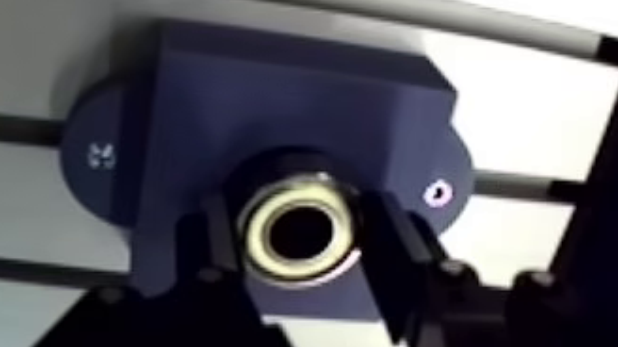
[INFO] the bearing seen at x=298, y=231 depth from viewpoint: 18.1 cm
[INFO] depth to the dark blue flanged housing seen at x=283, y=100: 17.0 cm
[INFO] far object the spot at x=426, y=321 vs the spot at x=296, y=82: the spot at x=296, y=82
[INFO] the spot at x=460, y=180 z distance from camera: 20.9 cm
